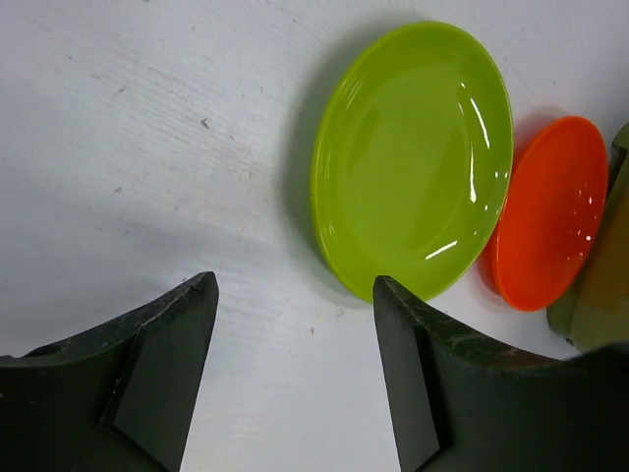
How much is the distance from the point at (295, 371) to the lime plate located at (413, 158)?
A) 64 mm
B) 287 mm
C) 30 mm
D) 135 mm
D

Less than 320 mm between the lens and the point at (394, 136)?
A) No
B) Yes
B

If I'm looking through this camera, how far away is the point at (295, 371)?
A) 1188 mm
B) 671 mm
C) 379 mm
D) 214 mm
D

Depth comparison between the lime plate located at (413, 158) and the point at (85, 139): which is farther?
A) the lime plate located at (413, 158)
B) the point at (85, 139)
A

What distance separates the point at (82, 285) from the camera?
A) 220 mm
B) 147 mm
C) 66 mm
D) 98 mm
B

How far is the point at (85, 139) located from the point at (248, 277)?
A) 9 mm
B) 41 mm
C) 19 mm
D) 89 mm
D

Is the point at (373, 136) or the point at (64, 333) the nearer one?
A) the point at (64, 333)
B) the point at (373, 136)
A

